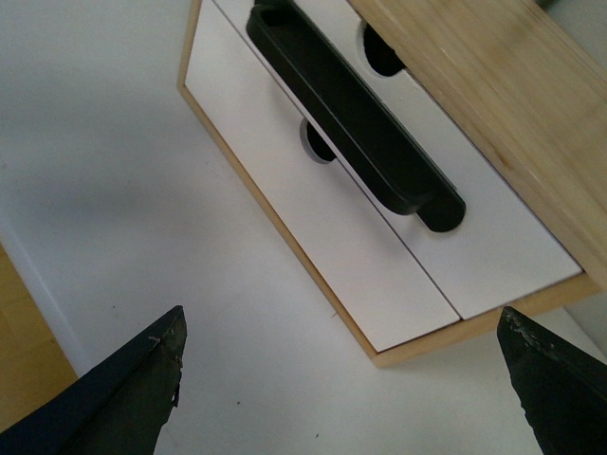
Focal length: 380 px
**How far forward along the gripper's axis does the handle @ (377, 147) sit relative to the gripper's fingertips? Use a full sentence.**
The fingertips would draw level with the handle @ (377, 147) after a forward move of 13.4 cm.

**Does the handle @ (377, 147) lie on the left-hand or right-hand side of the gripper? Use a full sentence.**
The lateral correction needed for the handle @ (377, 147) is to the right.

